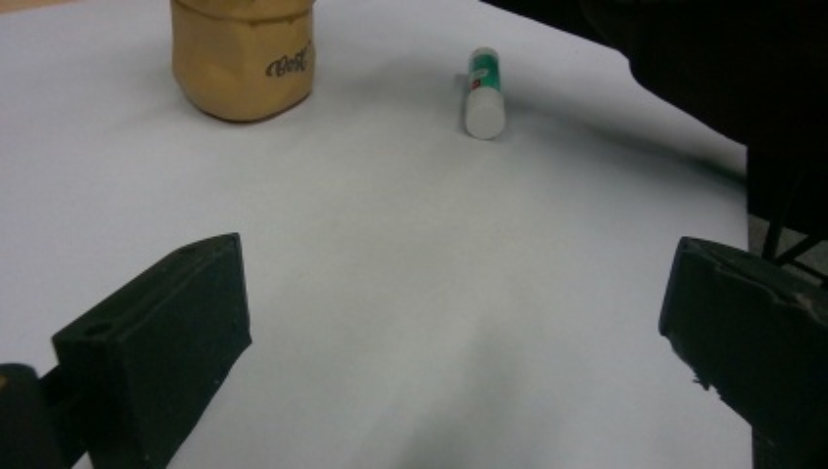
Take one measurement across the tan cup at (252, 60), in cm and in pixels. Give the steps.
Physical size ≈ 7.9 cm
Edge pixels: (172, 60), (313, 60)
Size in pixels = 313 - 172 = 141 px
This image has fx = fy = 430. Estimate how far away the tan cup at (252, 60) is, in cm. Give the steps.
Depth = focal length * physical size / size in pixels = 430 * 7.9 / 141 = 24.1 cm
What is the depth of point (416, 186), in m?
0.241
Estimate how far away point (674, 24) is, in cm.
23.5
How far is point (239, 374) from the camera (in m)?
0.151
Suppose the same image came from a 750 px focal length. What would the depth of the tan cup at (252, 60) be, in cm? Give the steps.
Depth = focal length * physical size / size in pixels = 750 * 7.9 / 141 = 42.0 cm
